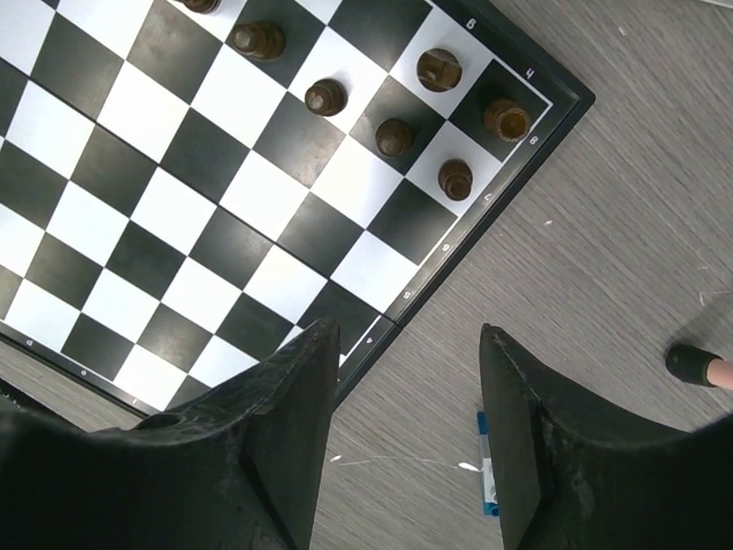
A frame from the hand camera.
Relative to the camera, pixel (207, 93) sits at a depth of 22 centimeters.
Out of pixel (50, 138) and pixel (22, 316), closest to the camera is pixel (50, 138).
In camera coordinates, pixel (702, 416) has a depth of 28 centimeters.
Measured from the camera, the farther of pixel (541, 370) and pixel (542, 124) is pixel (542, 124).
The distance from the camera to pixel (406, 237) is 24 centimeters.
